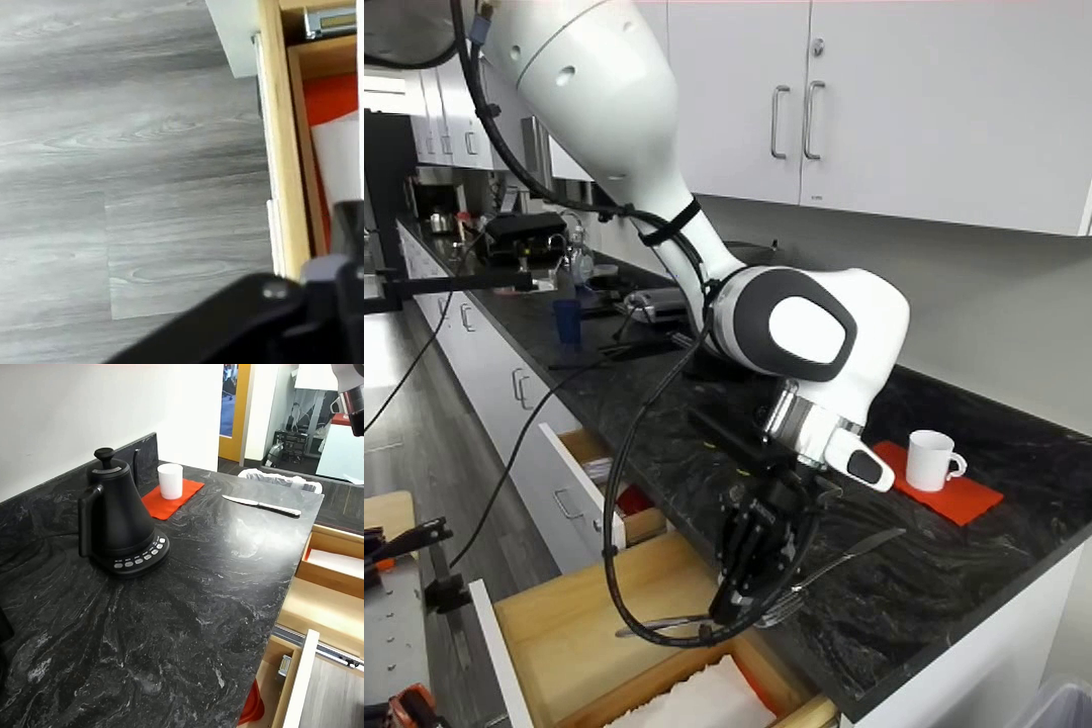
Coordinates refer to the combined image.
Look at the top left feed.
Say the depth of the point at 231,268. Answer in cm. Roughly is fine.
Roughly 114 centimetres.

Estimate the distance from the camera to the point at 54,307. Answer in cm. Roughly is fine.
Roughly 119 centimetres.

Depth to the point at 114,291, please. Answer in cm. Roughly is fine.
Roughly 118 centimetres.

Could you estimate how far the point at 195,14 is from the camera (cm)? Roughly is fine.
Roughly 124 centimetres.

